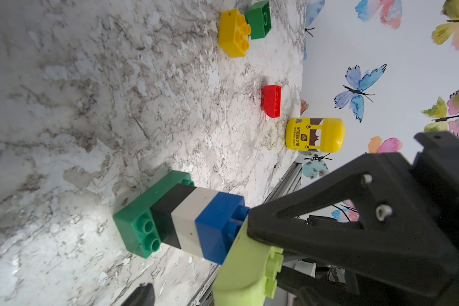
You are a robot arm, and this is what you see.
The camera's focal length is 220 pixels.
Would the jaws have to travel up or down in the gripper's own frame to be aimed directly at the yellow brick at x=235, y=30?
up
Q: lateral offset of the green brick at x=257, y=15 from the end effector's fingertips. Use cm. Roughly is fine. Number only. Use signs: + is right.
+4
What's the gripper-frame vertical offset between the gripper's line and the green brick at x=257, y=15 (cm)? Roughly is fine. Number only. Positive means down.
-13
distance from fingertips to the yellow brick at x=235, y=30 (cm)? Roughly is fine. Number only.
22
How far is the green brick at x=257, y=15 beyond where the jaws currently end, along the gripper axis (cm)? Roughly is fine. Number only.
26
